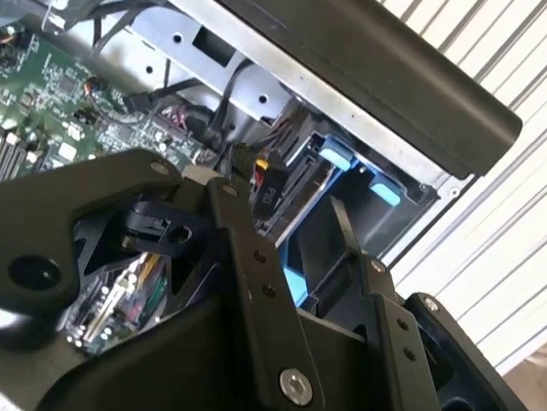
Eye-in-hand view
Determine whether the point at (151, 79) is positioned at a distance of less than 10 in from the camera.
nope
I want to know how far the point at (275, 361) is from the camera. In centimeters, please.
6.6 cm
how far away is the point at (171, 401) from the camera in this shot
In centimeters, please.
6.0 cm
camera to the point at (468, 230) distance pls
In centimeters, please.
38.2 cm
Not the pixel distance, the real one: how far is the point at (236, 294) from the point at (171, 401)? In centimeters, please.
2.4 cm
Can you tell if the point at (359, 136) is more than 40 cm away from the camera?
nope
